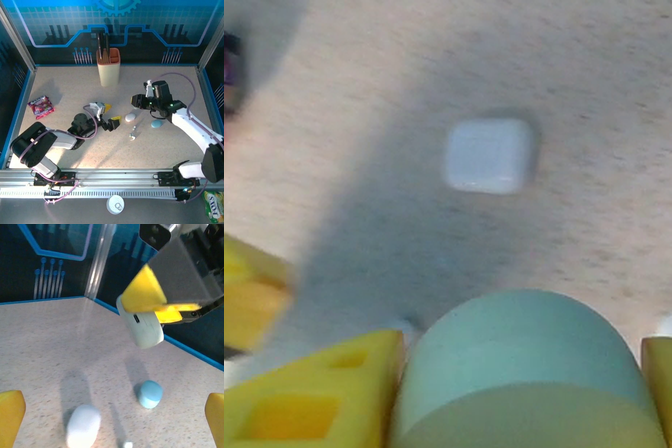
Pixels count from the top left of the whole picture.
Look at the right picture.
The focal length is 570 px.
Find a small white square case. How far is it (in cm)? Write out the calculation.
Position in the image: (488, 155)
Edge pixels: (490, 118), (490, 193)
Apparent size = 193 - 118 = 75 px
Actual size: about 4.4 cm
Depth = focal length * actual size / apparent size = 570 * 4.4 / 75 = 33.4 cm
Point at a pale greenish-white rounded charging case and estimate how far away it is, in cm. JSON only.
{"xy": [526, 380], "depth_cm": 6.7}
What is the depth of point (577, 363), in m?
0.071
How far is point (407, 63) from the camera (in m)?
0.419
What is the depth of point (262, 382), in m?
0.073
